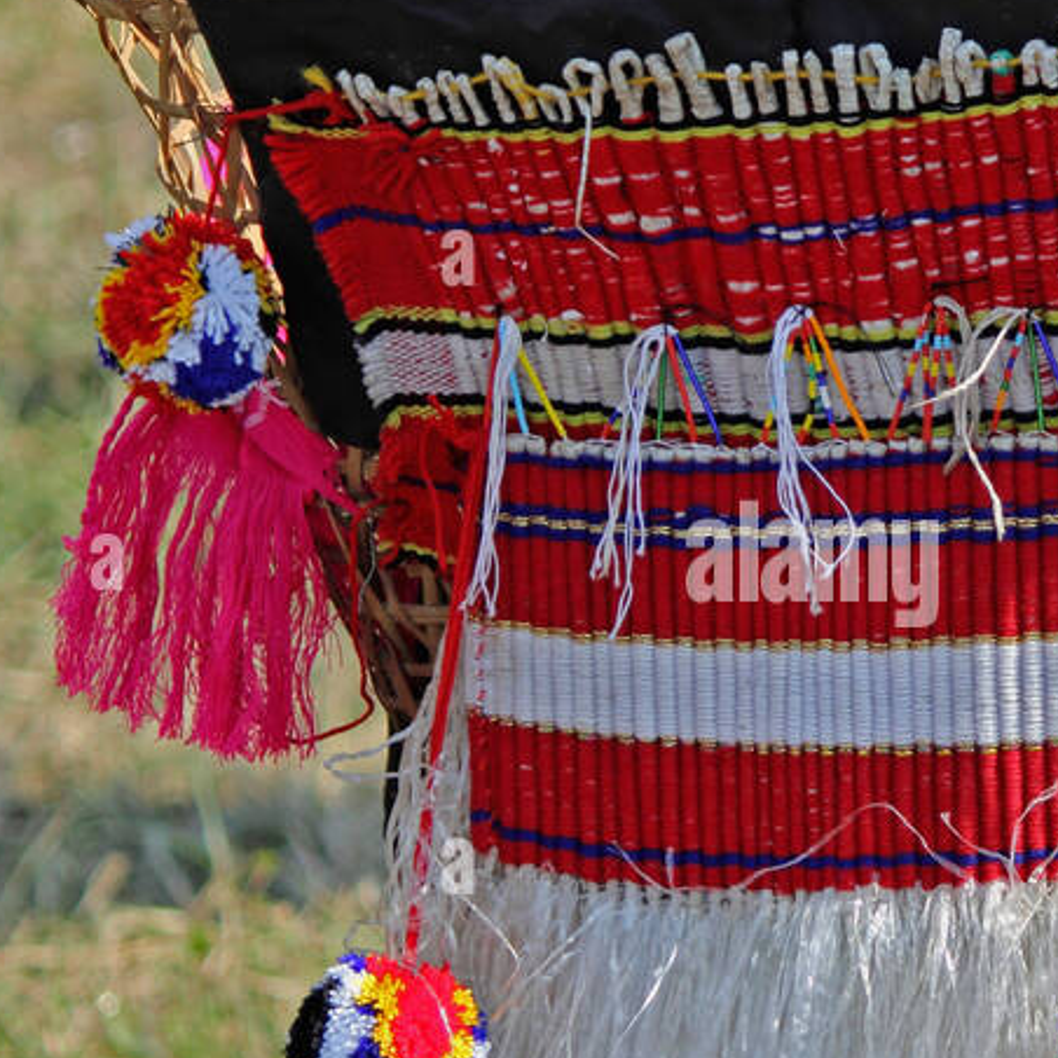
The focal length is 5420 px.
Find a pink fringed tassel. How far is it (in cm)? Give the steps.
Pixel: (200, 574)
Edge pixels: (197, 740), (207, 413)
Span in pixels = √((207 - 197)² + (740 - 413)²) = 327 px
True span ≈ 12.6 cm
Distance from the camera = focal length · true span / span in pixels = 5420 · 12.6 / 327 = 208.8 cm
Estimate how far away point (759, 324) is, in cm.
194.3
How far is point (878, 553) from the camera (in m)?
1.938
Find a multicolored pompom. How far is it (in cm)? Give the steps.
Pixel: (389, 1052)
Edge pixels: (284, 1047), (485, 1056)
Span in pixels = √((485 - 284)² + (1056 - 1047)²) = 201 px
True span ≈ 7.3 cm
Distance from the camera = focal length · true span / span in pixels = 5420 · 7.3 / 201 = 196.8 cm
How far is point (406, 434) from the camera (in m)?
2.018
